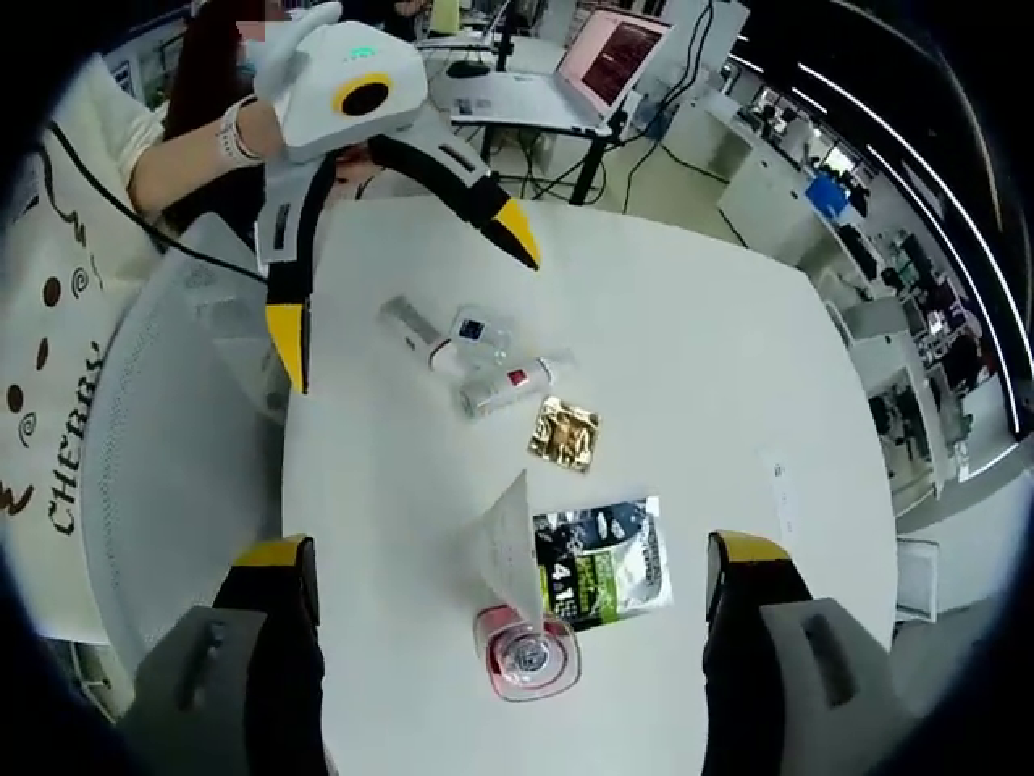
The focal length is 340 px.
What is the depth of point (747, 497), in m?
0.338
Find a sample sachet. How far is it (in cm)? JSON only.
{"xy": [605, 563], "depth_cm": 27.9}
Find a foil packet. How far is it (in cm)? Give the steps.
Position in the image: (564, 432)
Edge pixels: (535, 424), (595, 444)
Size in pixels = sqrt((595 - 535)^2 + (444 - 424)^2) = 63 px
Physical size ≈ 6.4 cm
Depth = focal length * physical size / size in pixels = 340 * 6.4 / 63 = 34.5 cm
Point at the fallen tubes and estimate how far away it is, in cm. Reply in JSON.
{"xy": [508, 387], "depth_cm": 31.2}
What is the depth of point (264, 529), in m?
0.241
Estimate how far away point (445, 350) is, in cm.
31.8
